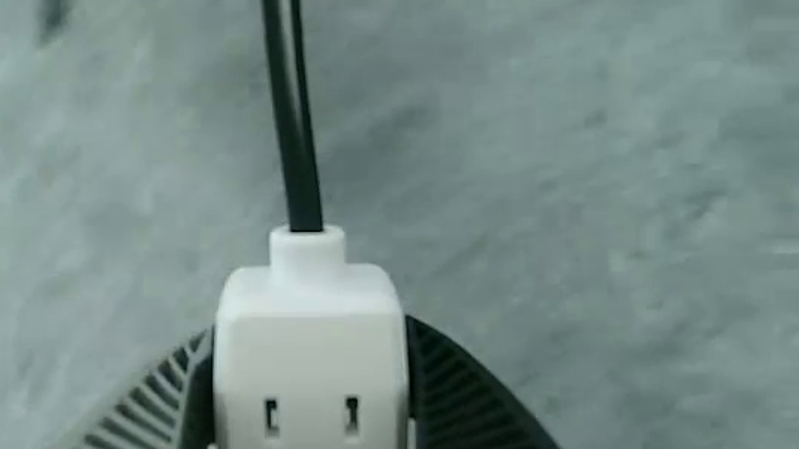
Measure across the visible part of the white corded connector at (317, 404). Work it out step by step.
Actual span ≈ 3.1 cm
Endpoints: (216, 407), (406, 402)
Span in the image = √((406 - 216)² + (407 - 402)²) = 190 px
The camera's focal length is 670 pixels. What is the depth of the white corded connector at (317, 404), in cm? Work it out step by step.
Distance from the camera = focal length · actual span / span in the image = 670 · 3.1 / 190 = 10.9 cm
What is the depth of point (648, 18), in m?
0.191
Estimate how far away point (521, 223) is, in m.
0.201
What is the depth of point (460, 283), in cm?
20.5
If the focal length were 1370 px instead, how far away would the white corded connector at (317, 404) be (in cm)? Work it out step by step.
Distance from the camera = focal length · actual span / span in the image = 1370 · 3.1 / 190 = 22.4 cm
